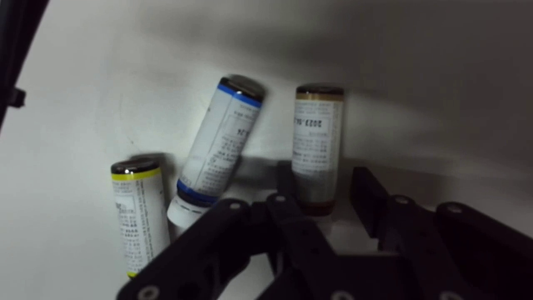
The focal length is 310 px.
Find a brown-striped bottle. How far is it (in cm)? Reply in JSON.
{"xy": [317, 139], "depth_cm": 14.7}
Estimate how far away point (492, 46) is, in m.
0.16
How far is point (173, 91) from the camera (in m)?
0.16
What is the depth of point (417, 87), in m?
0.16
